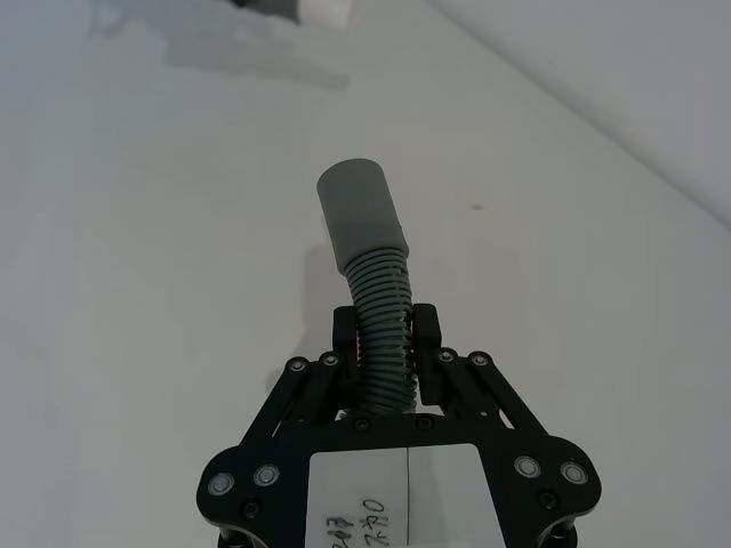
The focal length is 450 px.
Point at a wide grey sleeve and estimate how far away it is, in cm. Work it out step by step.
Position in the image: (360, 211)
Edges: (326, 223), (393, 202)
Size in the image = √((393 − 326)² + (223 − 202)²) = 70 px
Real size ≈ 2.7 cm
Depth = focal length × real size ÷ size in the image = 450 × 2.7 ÷ 70 = 17.4 cm
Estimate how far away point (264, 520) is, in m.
0.10
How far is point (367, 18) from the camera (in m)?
0.36
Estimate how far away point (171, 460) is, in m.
0.19
